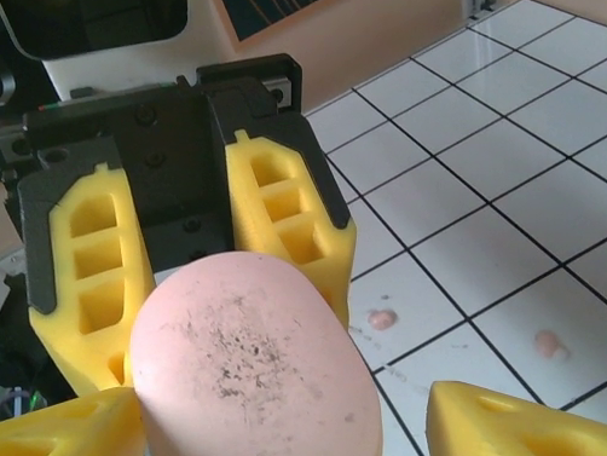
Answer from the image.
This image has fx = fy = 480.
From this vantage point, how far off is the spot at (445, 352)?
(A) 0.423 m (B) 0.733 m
(A) 0.423 m
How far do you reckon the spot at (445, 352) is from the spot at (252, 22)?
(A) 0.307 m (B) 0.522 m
(B) 0.522 m
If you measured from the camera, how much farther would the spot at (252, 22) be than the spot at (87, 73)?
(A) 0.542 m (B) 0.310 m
(A) 0.542 m
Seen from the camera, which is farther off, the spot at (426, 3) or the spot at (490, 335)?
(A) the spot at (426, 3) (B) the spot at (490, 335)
(A) the spot at (426, 3)
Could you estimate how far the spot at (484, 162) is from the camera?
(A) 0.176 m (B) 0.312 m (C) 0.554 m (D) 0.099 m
(C) 0.554 m
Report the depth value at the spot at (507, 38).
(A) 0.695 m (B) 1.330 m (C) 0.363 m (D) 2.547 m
(A) 0.695 m
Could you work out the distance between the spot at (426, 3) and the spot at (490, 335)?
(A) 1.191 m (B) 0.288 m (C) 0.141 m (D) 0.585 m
(D) 0.585 m
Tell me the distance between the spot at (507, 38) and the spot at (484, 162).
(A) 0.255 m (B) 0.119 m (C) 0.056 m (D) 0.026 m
(A) 0.255 m
